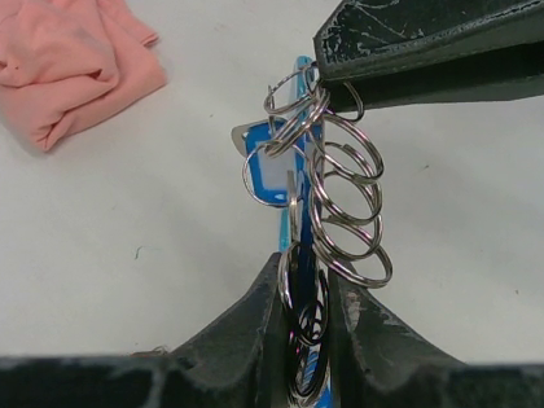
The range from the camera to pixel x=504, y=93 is 6 inches.
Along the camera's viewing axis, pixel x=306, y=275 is 5 inches out.
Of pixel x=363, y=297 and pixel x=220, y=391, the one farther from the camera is pixel x=363, y=297.
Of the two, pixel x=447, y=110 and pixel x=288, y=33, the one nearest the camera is pixel x=447, y=110.
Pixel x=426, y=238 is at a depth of 13 inches.
